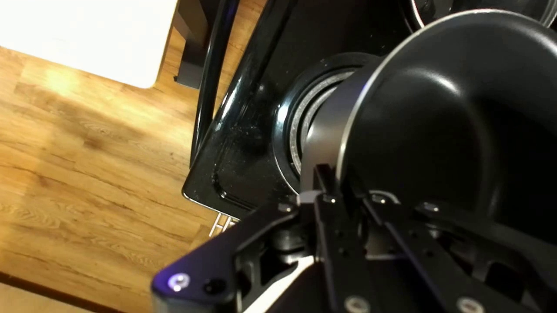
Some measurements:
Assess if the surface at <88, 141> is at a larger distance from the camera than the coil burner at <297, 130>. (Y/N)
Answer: Y
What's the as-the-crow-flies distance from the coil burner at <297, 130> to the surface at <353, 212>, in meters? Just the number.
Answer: 0.212
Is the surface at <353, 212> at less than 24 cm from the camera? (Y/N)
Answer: Y
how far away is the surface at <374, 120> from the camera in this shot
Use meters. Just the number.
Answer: 0.235
